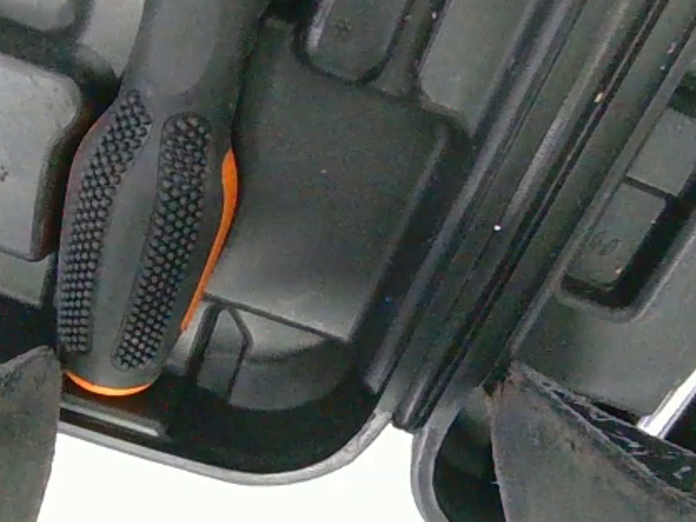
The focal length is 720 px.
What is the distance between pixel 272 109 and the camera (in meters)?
0.13

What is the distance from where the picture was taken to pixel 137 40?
0.398 ft

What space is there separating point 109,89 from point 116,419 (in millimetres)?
70

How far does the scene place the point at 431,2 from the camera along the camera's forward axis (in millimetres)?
123

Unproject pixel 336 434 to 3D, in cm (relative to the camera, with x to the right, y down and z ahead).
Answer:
(-0.3, 3.9, 16.0)

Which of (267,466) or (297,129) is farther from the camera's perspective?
(267,466)

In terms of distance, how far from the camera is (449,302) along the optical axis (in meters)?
0.14

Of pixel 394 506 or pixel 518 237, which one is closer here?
pixel 518 237

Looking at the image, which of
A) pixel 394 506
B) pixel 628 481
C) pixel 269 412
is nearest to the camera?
pixel 628 481

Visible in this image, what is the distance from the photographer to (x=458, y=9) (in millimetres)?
121

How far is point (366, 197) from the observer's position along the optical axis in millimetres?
140

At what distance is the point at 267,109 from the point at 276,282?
0.118 ft

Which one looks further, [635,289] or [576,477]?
[635,289]

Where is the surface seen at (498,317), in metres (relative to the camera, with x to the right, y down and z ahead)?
(0.028, 0.011, 0.136)

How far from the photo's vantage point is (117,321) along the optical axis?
0.14 metres

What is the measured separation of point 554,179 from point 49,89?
0.09 metres

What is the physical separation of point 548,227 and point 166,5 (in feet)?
0.25

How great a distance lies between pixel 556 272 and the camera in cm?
13.3

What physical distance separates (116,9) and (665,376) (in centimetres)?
12.4

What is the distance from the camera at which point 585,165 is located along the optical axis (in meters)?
0.12

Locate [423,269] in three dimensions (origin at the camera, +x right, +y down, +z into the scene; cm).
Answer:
(1.4, 0.2, 13.8)

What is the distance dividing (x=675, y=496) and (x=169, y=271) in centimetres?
9.0

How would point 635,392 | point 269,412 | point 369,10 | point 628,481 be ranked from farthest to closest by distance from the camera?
point 269,412
point 635,392
point 369,10
point 628,481
